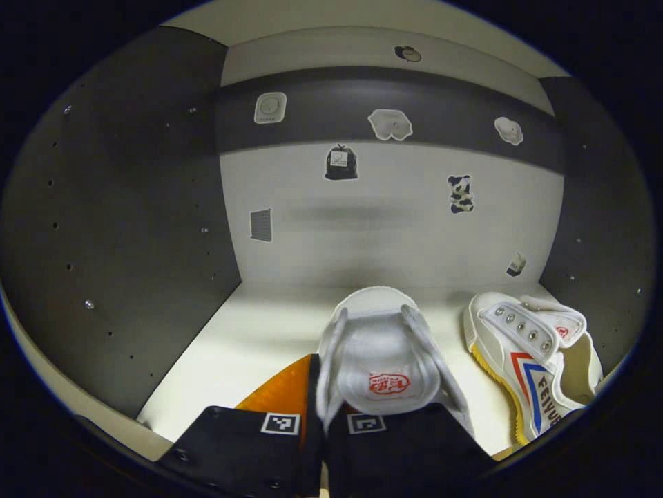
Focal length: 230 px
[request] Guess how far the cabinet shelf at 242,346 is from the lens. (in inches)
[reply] Depth: 7.3 inches.
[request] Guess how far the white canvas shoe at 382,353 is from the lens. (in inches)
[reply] Depth: 5.4 inches.
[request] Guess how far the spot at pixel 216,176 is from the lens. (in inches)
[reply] Depth: 8.8 inches.
